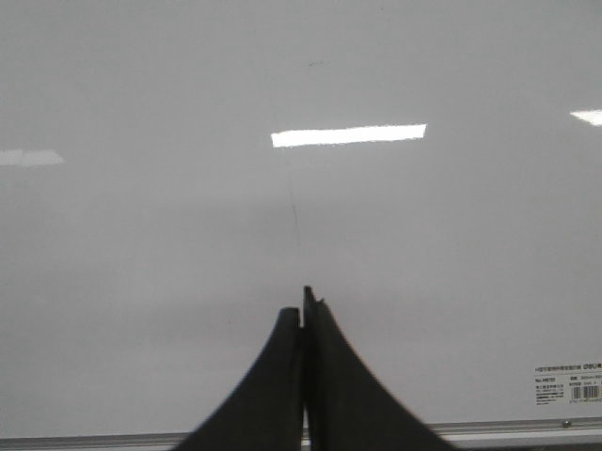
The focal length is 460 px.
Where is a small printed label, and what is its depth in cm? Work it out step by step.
Pixel: (566, 383)
Endpoints: (567, 365), (568, 403)
Span in the image = sqrt((568 - 567)**2 + (403 - 365)**2) = 38 px
Actual span ~ 2.7 cm
Depth = focal length * actual span / span in the image = 460 * 2.7 / 38 = 32.7 cm
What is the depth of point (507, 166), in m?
0.301
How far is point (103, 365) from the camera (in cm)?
32.8
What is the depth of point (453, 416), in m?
0.321
